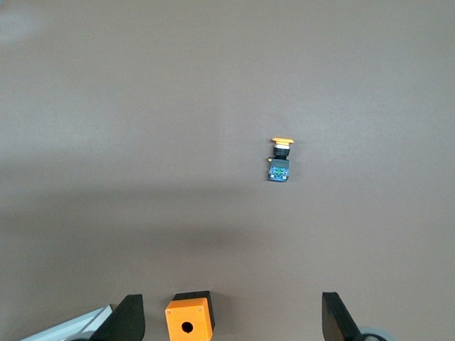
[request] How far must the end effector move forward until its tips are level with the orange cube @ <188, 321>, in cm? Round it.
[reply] 36 centimeters.
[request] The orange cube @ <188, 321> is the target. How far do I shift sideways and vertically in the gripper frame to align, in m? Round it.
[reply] You'd move 0.10 meters left and 0.22 meters down.
